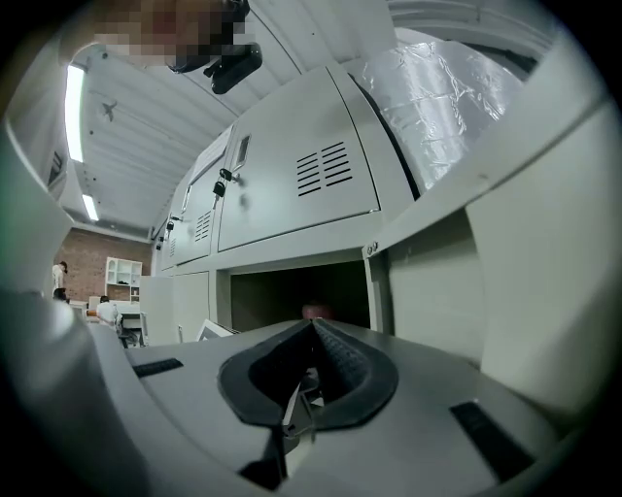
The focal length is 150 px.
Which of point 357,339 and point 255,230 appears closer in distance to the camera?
point 357,339

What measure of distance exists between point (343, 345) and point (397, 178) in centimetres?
14.1

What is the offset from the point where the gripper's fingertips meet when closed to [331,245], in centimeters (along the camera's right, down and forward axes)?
(2.6, -5.6, 3.2)

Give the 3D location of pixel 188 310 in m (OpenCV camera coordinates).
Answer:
(-0.294, 0.148, 0.270)

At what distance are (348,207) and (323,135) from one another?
4.61 inches

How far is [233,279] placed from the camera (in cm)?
24.6

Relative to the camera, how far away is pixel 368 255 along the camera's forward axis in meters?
0.107

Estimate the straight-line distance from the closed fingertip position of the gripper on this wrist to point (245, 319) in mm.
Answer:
200

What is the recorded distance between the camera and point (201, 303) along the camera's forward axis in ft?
0.784

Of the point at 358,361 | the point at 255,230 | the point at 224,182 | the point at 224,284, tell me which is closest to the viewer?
the point at 358,361

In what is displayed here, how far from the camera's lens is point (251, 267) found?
0.196 metres

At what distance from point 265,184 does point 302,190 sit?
0.072 m

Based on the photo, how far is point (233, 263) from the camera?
0.674 ft

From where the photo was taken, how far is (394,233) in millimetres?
66

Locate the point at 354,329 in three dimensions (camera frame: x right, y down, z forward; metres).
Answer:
(0.029, 0.057, 0.092)

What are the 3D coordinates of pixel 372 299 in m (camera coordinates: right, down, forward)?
(0.048, 0.041, 0.108)

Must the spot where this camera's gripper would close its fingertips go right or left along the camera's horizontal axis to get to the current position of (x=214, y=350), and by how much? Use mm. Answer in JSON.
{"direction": "left", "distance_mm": 43}

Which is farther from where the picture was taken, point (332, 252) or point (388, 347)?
point (332, 252)

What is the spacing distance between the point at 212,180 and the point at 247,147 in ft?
0.427

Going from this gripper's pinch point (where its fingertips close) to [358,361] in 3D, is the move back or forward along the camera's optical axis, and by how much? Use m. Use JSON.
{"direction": "back", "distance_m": 0.046}

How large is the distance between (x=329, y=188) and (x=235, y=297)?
0.785 ft

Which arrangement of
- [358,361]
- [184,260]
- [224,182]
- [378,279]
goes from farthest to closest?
[184,260], [224,182], [378,279], [358,361]

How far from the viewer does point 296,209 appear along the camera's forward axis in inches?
6.53

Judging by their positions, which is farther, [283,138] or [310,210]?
[283,138]

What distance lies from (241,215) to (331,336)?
0.212 metres

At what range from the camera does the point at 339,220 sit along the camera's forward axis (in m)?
0.139

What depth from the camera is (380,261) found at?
112 mm
